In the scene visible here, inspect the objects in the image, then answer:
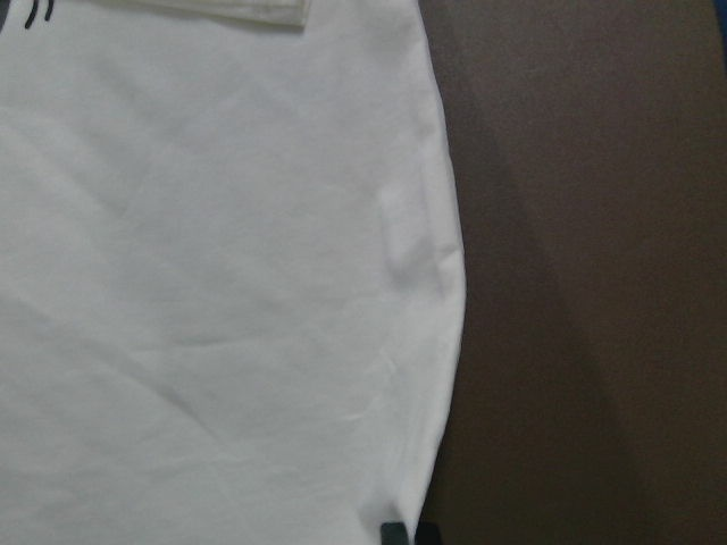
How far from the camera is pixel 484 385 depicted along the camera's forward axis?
0.205 m

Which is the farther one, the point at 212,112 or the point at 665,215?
the point at 212,112

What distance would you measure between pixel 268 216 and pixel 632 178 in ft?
0.468

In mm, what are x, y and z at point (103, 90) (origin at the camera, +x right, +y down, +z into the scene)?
(-113, -78, 227)

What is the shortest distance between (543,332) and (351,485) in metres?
0.097

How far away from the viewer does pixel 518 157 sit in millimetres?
204

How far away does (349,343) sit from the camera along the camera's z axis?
8.34 inches

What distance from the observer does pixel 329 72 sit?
21.4 centimetres

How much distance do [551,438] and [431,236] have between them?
0.090 metres

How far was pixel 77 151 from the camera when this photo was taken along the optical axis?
22.9cm

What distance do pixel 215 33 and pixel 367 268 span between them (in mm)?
118

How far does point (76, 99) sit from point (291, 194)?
0.106m

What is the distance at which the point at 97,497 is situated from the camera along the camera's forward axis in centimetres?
22.7

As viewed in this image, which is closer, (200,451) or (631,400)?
(631,400)

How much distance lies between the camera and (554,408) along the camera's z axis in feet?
0.661

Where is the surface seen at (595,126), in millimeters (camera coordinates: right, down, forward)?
(88, -55, 201)

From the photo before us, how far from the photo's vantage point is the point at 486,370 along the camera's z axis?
0.205 meters

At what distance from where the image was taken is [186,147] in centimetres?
22.2

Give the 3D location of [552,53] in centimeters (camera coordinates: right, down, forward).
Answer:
(7.3, -8.4, 20.3)

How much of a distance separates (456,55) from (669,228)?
10.5 cm
